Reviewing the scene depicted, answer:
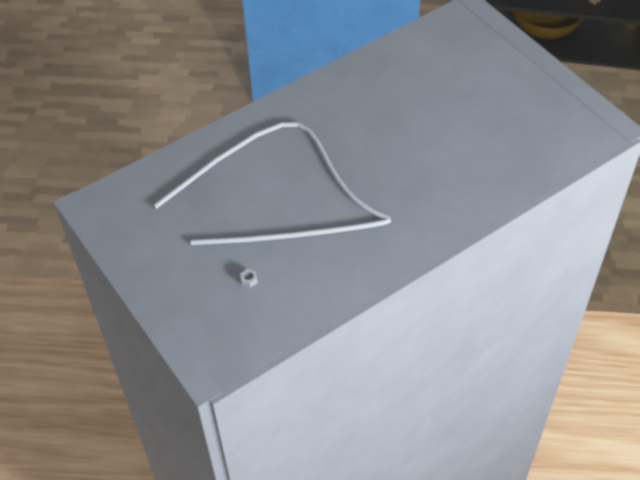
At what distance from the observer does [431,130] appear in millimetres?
712

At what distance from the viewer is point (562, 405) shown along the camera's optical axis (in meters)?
1.273

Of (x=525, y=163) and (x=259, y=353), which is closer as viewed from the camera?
(x=259, y=353)

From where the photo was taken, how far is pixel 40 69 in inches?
104.61

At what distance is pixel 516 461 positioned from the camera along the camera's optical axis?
1.082m

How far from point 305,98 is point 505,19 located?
0.566 feet

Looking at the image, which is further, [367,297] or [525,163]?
[525,163]

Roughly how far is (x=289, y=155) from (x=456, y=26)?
179 mm

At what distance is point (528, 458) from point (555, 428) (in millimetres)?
163

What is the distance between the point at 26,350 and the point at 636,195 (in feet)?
5.057

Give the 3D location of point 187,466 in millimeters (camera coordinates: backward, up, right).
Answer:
(-763, -170, -99)

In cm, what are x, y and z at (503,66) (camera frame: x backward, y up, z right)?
(-74.9, 12.8, 13.5)

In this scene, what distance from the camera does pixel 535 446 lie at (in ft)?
3.568

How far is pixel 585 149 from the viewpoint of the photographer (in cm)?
69.9

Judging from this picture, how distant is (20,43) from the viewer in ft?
8.918

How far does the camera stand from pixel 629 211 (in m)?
2.337

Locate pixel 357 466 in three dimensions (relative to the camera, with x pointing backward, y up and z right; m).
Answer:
(-0.801, -0.178, 0.030)

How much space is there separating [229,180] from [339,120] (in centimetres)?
9.3

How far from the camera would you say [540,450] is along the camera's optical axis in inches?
48.72

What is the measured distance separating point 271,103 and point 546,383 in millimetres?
407
